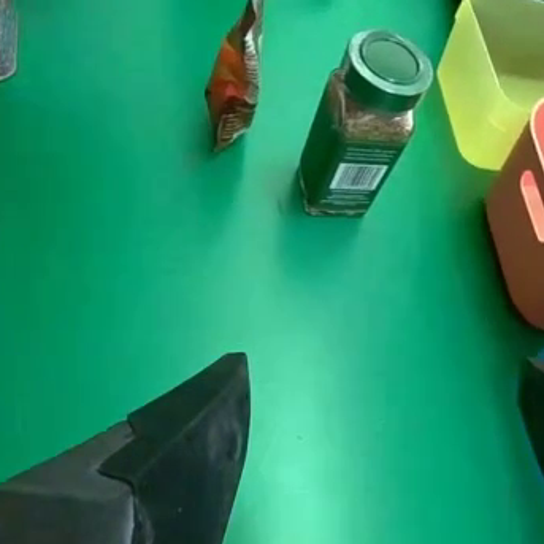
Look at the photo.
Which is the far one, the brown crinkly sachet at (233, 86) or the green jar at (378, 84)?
The brown crinkly sachet
